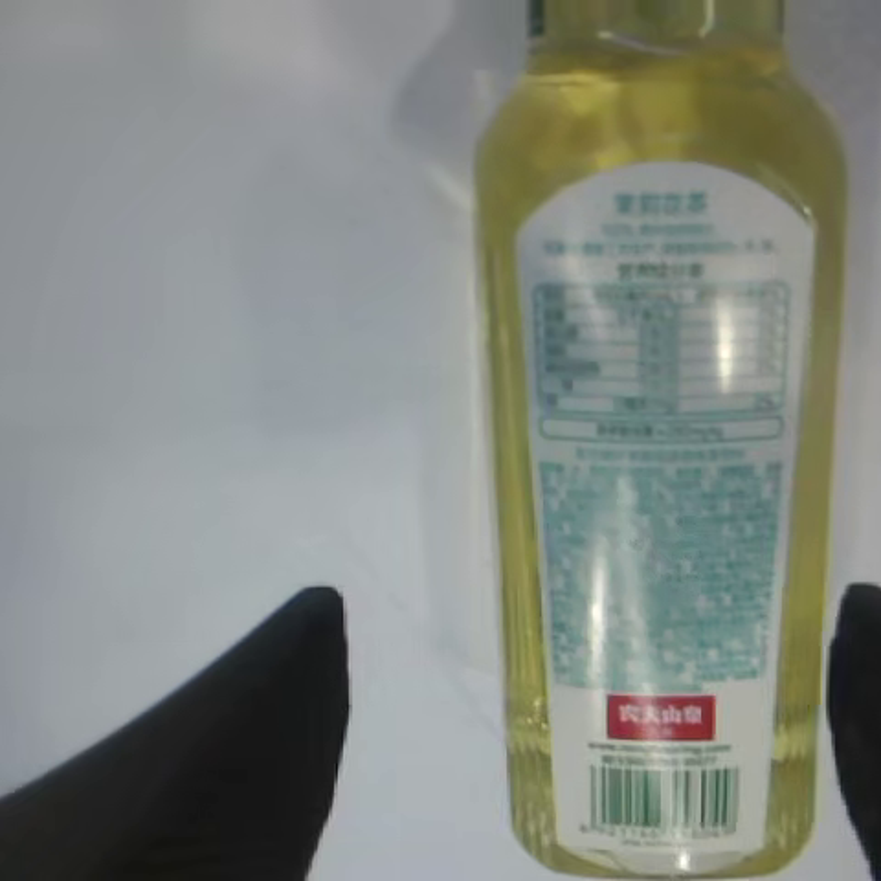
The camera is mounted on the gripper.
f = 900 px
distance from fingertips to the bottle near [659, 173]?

about 7.0 cm

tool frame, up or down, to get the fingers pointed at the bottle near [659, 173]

up

